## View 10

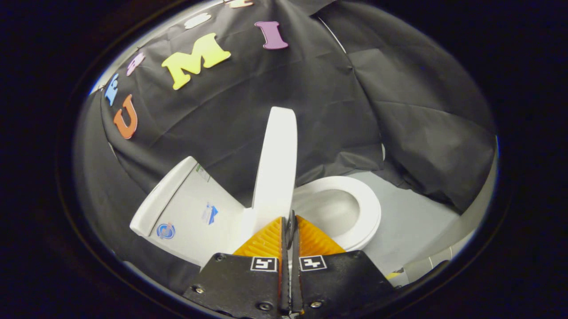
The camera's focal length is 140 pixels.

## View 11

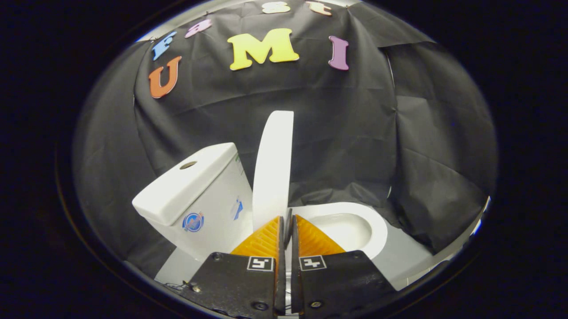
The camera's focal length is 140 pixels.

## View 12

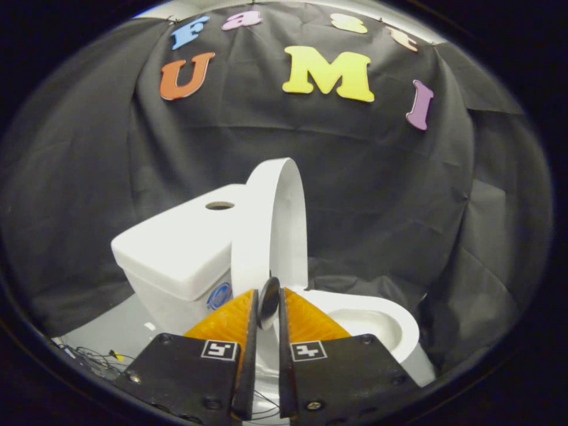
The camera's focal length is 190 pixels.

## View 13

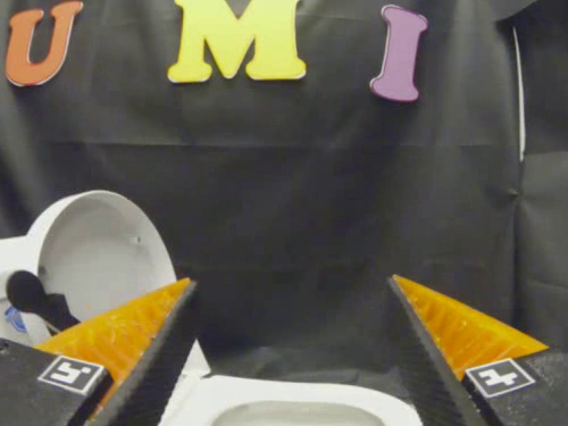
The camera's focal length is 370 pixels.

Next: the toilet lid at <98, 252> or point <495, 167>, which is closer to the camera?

the toilet lid at <98, 252>

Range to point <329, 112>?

approximately 96.3 cm

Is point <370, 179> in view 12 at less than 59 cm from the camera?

no

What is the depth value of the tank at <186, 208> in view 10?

approximately 28.5 cm

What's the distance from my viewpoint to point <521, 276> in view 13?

approximately 89.2 cm

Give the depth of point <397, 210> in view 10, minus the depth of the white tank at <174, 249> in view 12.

43.0 cm

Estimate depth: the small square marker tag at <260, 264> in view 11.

approximately 6.1 cm

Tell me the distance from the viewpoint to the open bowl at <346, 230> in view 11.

approximately 50.5 cm

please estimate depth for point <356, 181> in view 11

approximately 114.6 cm

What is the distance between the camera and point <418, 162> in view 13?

approximately 100.0 cm

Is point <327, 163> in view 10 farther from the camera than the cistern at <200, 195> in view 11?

yes

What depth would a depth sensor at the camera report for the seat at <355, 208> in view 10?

approximately 42.5 cm

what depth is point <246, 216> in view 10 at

approximately 51.3 cm

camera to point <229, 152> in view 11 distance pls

approximately 40.4 cm

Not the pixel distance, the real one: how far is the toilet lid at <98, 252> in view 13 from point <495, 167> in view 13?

approximately 97.1 cm

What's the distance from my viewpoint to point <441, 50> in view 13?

approximately 87.9 cm

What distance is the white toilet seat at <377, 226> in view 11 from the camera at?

approximately 39.1 cm

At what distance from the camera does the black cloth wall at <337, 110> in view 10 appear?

approximately 89.1 cm

